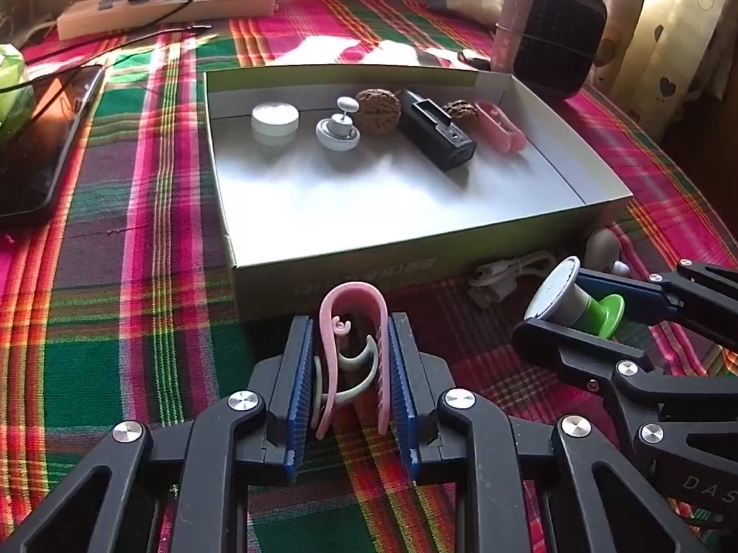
Q: Please tell me how long the black oblong holder at (436, 129) is. [m] Leave out the unit.
A: 0.058
Q: Which one is more in the foreground, the upright pink U-shaped plastic clip at (353, 340) or the white round cap at (274, 119)?
A: upright pink U-shaped plastic clip
Q: Estimate depth: the black oblong holder at (436, 129). [m] Leave out the unit.
A: 0.227
